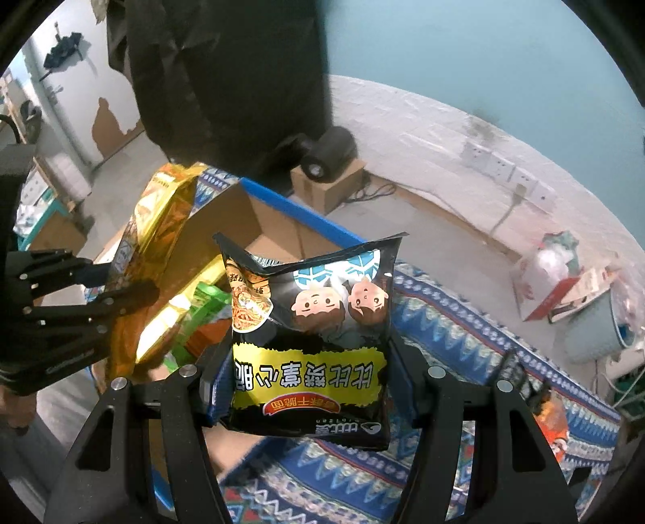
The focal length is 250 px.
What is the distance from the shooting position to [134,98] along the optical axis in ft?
4.84

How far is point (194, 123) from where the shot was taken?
0.52m

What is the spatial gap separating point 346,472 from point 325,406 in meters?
0.19

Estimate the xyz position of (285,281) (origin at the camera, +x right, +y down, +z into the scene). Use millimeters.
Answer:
(-11, 8, 98)

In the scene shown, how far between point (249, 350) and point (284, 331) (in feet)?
0.05

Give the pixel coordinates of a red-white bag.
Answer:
(552, 277)

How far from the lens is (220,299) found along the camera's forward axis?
278 mm

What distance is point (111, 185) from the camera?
130.3cm

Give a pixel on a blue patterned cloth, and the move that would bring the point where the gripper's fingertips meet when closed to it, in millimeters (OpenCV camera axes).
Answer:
(443, 322), offset (159, 38, 136)

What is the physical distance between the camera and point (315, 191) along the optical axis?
83.3 centimetres

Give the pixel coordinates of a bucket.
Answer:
[616,318]

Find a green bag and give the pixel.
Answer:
(205, 302)

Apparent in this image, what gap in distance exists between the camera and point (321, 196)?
0.82 metres

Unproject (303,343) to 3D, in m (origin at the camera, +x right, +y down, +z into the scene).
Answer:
(-0.003, 0.030, 0.088)

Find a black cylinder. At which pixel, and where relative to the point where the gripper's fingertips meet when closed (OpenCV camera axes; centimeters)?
(331, 155), offset (6.2, -38.6, 64.1)

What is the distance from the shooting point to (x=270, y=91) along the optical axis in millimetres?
584

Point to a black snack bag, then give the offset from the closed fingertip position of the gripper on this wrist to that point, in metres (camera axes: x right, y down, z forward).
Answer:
(310, 338), offset (-0.002, -0.008, -0.041)

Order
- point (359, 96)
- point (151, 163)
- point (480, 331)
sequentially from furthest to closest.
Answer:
point (151, 163) > point (359, 96) > point (480, 331)

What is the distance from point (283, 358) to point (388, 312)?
4.5 centimetres

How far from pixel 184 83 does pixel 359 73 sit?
53.5 centimetres

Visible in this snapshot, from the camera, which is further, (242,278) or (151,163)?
(151,163)

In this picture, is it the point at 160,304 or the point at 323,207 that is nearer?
the point at 160,304

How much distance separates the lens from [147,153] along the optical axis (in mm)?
1434
